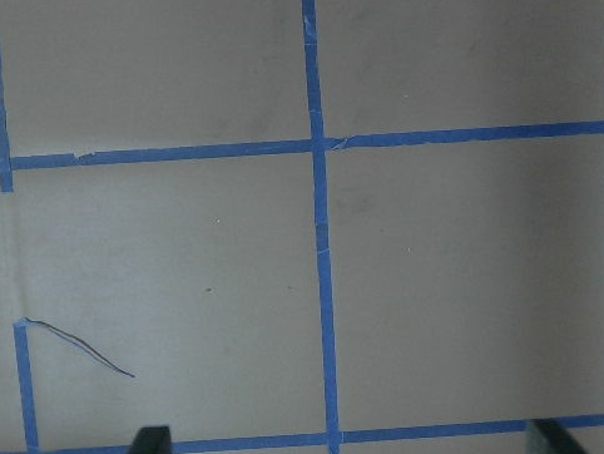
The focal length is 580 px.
Camera distance of pixel x=40, y=172 in inches?

18.0 in

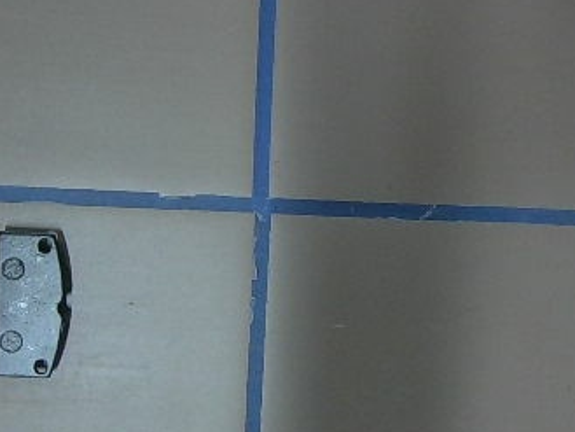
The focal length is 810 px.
Camera distance of pixel x=221, y=382 in inches?

20.2 in

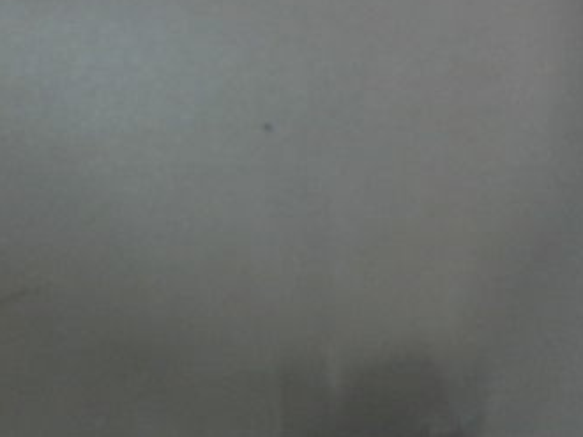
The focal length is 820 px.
Camera distance of pixel x=195, y=414 in inches?

5.8 in

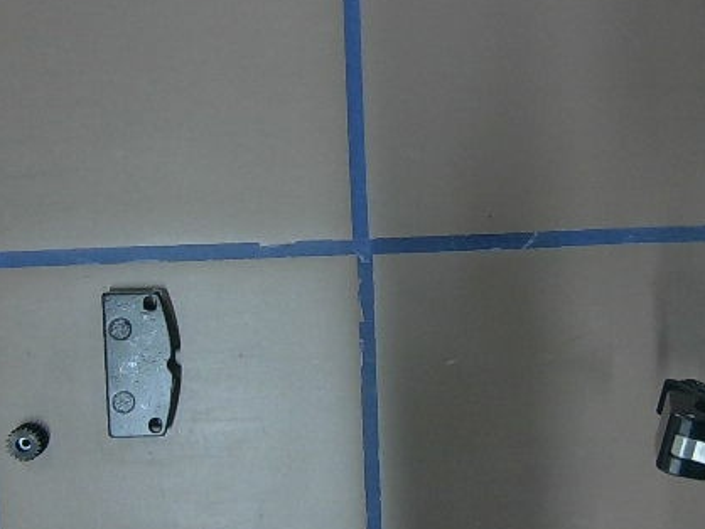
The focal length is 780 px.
Camera distance of pixel x=608, y=5 in inches?

18.5 in

